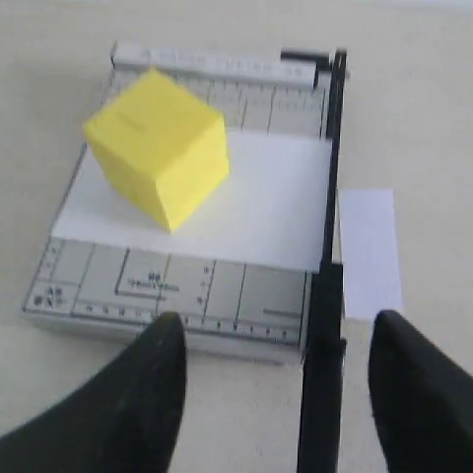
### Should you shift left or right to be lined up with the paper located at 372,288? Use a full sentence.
To bring the tool in line with the paper located at 372,288, nudge it right.

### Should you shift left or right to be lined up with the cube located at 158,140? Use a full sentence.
To bring the tool in line with the cube located at 158,140, nudge it left.

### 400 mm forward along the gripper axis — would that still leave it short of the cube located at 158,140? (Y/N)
N.

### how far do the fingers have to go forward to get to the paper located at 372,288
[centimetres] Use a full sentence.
Counting only the direction the gripper points, the paper located at 372,288 is ahead of the jaw tips by 20.7 cm.

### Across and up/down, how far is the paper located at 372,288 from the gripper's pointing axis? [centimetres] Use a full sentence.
The alignment correction needed for the paper located at 372,288 in the gripper frame is 6.9 cm right and 9.9 cm down.

